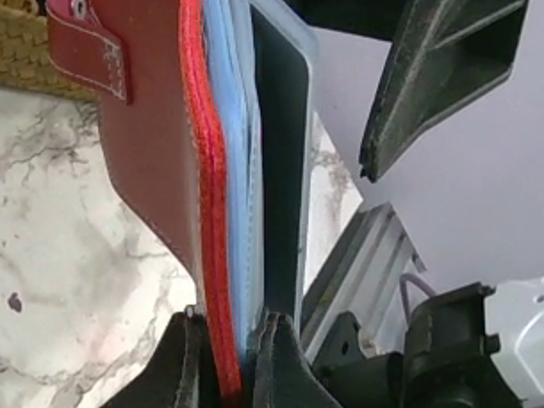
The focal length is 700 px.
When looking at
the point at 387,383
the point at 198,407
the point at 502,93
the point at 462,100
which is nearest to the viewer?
the point at 198,407

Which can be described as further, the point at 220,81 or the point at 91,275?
the point at 91,275

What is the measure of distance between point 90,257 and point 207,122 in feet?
1.00

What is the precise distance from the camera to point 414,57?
17.5cm

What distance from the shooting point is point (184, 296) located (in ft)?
1.45

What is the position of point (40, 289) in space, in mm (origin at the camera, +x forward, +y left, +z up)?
(347, 116, -43)

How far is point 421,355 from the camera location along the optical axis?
45.6cm

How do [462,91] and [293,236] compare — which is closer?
[293,236]

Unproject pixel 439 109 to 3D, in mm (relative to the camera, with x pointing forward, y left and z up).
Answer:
(202, -48, 27)

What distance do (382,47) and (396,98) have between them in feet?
1.84

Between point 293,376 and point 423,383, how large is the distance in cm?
36.9

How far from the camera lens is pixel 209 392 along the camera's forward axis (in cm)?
10.6

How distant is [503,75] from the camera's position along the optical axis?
21.9 cm

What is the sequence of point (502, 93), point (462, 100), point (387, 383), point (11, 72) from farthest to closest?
point (502, 93)
point (387, 383)
point (11, 72)
point (462, 100)

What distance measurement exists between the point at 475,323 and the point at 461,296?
2.8 cm

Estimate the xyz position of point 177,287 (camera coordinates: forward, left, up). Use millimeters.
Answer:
(438, 59, -53)

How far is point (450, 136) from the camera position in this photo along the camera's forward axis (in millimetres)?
726

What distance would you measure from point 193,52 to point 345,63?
2.109 feet

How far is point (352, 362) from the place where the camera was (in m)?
0.58

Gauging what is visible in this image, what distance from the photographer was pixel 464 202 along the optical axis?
0.75m

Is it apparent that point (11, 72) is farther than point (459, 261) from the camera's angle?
No

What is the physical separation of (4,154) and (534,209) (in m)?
0.55

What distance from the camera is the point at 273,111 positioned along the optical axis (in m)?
0.13
